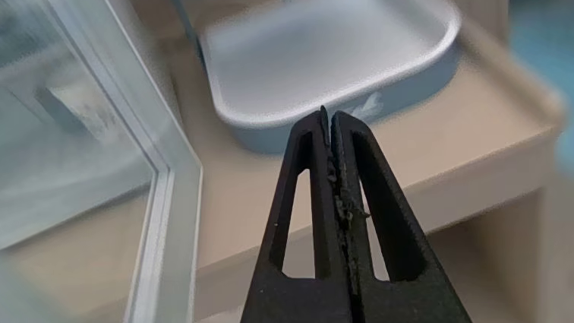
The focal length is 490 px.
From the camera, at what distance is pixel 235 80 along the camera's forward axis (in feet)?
2.53

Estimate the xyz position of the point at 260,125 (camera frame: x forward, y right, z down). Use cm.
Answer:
(60.0, -3.2, -4.5)

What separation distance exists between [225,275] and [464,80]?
1.256 feet

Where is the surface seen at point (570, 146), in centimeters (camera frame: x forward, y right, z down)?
(156.8, 90.8, -4.9)

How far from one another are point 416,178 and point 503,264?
43.0cm

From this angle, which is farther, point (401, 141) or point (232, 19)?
point (232, 19)

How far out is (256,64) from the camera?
800 mm

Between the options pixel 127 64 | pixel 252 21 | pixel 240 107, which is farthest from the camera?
pixel 252 21

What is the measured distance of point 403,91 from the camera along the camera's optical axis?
23.95 inches

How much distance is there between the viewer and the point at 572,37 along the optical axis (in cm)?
192.1

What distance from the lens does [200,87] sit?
2.625 feet

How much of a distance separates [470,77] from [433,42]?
0.290 feet

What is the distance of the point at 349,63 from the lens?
2.424ft

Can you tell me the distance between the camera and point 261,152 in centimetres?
63.3

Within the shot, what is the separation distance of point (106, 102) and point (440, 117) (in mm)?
383

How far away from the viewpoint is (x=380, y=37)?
76.0 cm

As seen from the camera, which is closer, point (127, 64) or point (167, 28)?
point (127, 64)

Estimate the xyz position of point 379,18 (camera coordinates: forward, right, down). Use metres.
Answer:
(0.797, 0.150, -0.232)

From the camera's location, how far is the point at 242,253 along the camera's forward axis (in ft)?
1.76

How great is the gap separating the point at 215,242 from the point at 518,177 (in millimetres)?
360

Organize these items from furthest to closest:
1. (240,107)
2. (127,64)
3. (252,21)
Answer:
(252,21) > (240,107) > (127,64)

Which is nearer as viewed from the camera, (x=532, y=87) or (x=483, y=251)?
(x=532, y=87)

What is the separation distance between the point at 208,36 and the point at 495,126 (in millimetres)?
529
